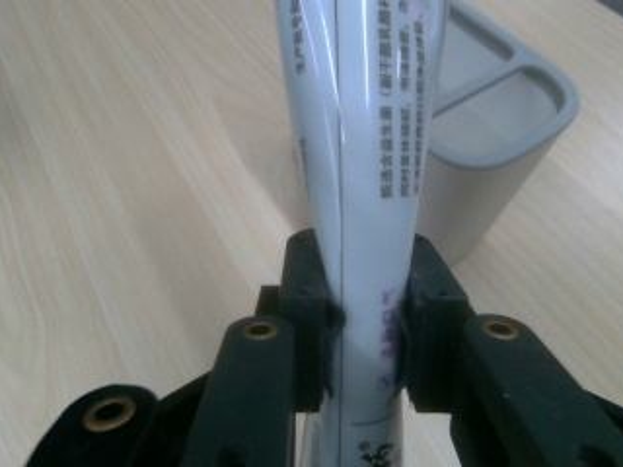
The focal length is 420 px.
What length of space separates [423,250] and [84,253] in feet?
0.813

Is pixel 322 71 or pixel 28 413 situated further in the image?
pixel 28 413

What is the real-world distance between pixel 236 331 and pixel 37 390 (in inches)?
8.89

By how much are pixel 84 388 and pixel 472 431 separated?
0.754 feet

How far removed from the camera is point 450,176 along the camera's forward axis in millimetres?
170

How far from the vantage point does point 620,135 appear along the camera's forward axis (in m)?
0.315

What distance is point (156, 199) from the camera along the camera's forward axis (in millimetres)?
291

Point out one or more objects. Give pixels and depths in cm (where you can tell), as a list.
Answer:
- tube [366,146]: 7.2 cm
- grey holder [487,146]

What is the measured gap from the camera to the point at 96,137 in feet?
1.047

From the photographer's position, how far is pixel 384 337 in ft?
0.266

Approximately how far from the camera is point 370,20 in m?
0.067

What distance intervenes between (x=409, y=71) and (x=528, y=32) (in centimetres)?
38.2

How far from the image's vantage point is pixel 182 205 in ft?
0.948

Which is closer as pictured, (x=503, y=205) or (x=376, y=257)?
(x=376, y=257)

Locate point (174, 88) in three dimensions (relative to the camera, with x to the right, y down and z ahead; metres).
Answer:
(-0.111, -0.118, 0.343)

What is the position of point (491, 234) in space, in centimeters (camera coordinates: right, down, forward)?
(11.8, 0.1, 27.6)

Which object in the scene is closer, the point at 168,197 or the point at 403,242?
the point at 403,242

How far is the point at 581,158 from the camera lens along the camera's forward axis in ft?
1.001
